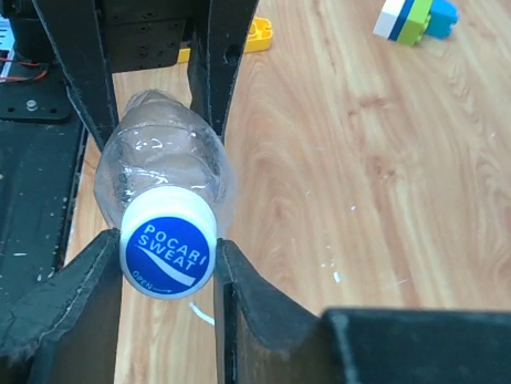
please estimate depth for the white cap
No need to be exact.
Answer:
13 centimeters
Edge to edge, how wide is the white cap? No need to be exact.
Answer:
3 centimeters
